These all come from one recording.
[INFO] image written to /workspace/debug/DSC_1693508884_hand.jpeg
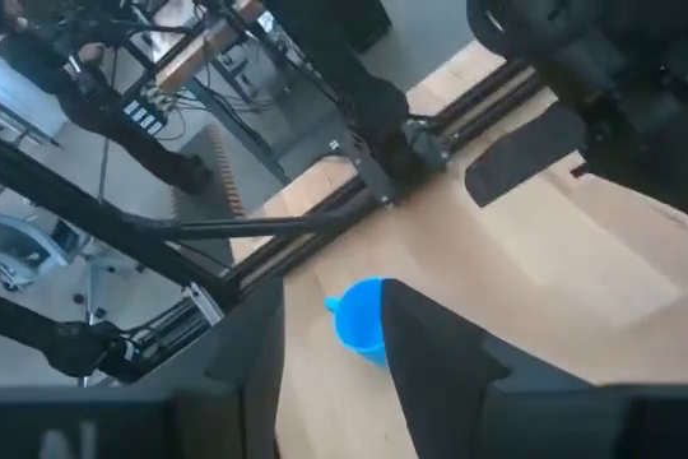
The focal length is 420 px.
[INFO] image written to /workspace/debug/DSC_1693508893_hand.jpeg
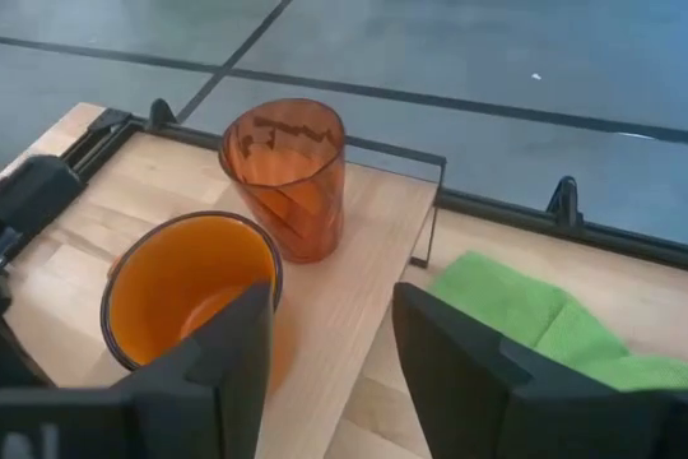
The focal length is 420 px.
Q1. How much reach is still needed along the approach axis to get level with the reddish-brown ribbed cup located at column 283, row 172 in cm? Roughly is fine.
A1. Roughly 25 centimeters ahead of the tips.

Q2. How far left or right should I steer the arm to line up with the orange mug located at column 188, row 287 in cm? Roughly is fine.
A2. That's 10 centimeters left.

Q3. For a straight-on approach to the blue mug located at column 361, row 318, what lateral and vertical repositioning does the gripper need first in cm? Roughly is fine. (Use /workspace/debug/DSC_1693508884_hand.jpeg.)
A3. Approximately 6 centimeters right and 22 centimeters down.

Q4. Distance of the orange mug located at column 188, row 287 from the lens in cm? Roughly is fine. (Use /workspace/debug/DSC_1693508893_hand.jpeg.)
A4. I'd estimate 31 centimeters.

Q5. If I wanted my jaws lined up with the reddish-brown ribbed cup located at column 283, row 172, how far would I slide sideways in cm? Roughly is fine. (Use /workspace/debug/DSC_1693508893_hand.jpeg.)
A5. Should be 3 centimeters left.

